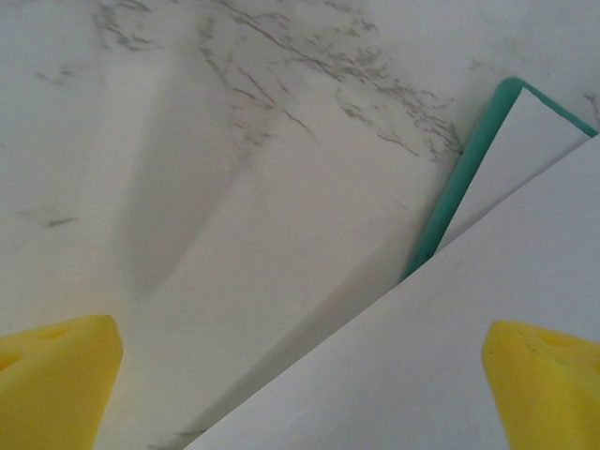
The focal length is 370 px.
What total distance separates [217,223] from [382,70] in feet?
0.225

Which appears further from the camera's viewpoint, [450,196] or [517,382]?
[450,196]

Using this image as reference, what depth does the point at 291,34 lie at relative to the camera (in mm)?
106

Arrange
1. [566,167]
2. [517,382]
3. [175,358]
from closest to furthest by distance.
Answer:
[517,382]
[175,358]
[566,167]

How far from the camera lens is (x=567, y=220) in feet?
0.433

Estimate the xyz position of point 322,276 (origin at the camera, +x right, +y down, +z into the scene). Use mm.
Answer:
(7, 16, 111)

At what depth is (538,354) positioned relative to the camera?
7.3 cm

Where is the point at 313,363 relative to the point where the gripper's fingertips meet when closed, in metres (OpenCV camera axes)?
(0.004, 0.013, 0.016)

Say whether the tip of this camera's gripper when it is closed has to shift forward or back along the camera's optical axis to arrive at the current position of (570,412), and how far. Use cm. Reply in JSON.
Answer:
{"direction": "back", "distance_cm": 3.0}

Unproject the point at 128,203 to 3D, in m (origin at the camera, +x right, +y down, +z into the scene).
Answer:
(-0.045, -0.005, 0.097)

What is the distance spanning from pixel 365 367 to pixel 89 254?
0.086 metres

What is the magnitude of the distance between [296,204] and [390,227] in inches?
1.23

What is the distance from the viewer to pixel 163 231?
9.9 centimetres

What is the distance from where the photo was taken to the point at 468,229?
0.397 feet

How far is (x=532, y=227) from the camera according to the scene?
128 mm

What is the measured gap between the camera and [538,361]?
74 millimetres

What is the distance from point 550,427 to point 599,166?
0.109 metres

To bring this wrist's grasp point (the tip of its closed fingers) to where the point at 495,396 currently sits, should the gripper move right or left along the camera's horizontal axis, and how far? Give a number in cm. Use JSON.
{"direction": "right", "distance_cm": 4.8}

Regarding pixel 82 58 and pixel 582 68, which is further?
pixel 582 68

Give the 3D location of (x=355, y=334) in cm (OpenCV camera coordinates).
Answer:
(1.8, 3.4, 11.4)

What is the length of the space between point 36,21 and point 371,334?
125 mm

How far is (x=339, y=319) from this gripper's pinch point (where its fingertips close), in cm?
2.1

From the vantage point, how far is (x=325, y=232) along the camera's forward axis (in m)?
0.110

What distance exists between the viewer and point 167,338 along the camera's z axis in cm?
10.0

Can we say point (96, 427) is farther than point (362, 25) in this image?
No

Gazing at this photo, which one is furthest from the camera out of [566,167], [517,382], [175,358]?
[566,167]
